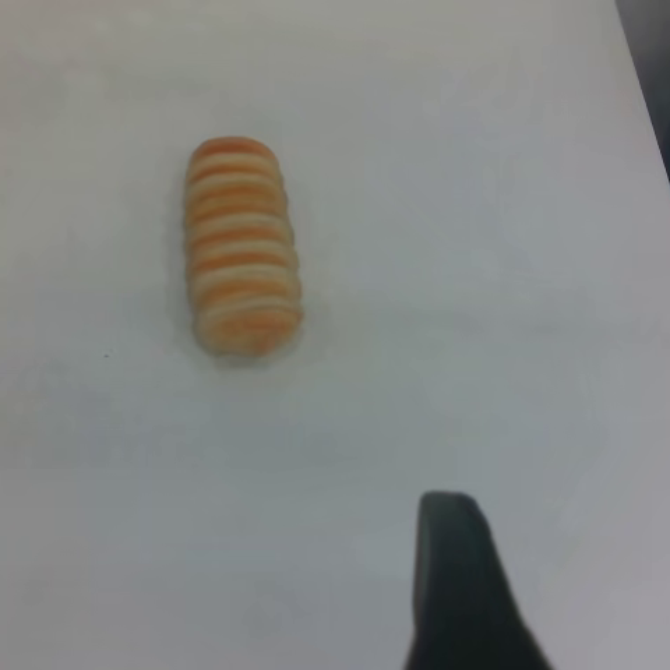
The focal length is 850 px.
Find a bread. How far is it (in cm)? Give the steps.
Position in the image: (242, 243)
Edges: (184, 253), (295, 241)
Size in the image = √((295 − 184)² + (253 − 241)²) = 112 px
Physical size ≈ 6.3 cm
Distance from the camera = focal length × physical size ÷ size in the image = 850 × 6.3 ÷ 112 = 47.8 cm
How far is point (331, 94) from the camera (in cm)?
58.8
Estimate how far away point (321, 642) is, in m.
0.400
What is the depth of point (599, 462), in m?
0.460
